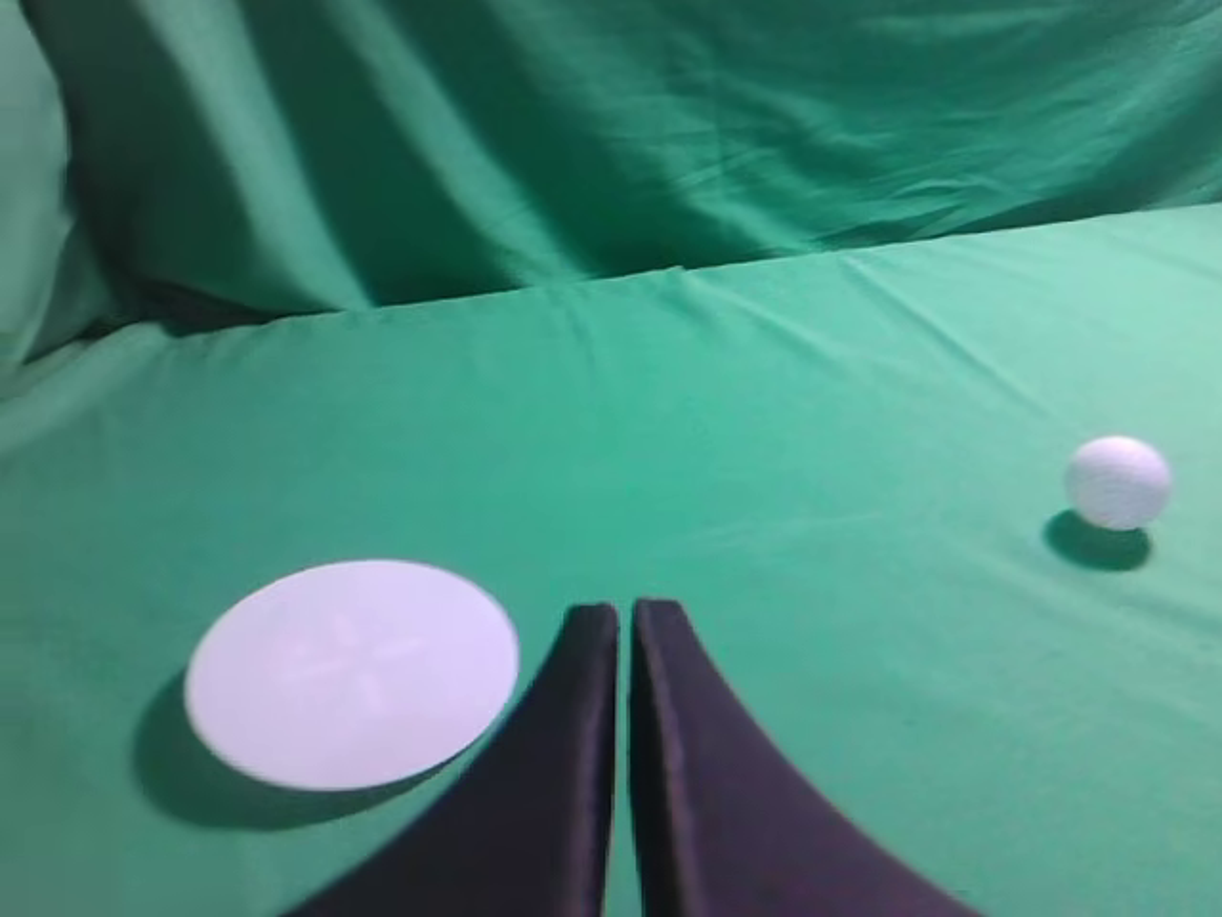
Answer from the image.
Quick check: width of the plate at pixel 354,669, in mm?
119 millimetres
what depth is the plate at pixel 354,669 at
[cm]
35.4 centimetres
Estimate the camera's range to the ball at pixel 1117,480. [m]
0.395 metres
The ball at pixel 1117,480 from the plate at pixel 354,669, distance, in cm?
31.8 centimetres
